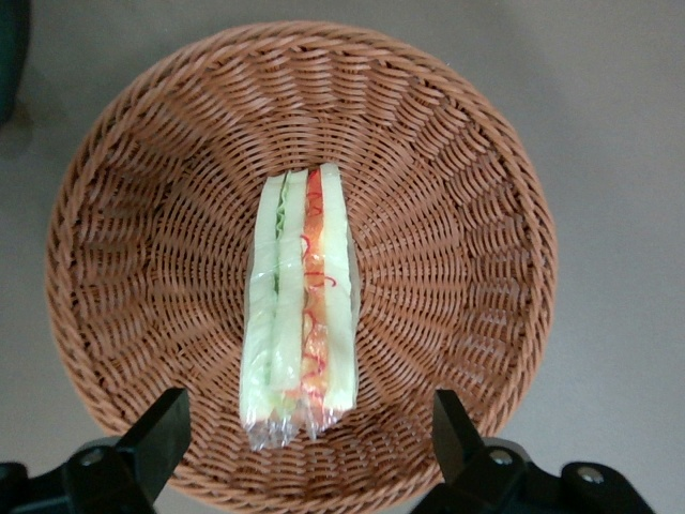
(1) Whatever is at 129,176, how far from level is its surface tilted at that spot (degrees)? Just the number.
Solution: 62
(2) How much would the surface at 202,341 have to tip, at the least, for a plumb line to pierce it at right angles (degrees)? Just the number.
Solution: 2
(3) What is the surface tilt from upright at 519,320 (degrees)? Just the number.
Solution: 24
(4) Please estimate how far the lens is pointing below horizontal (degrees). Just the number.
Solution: 83
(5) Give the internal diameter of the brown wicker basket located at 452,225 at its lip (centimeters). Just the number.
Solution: 27.3
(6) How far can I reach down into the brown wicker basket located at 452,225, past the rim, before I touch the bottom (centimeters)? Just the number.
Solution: 4.5
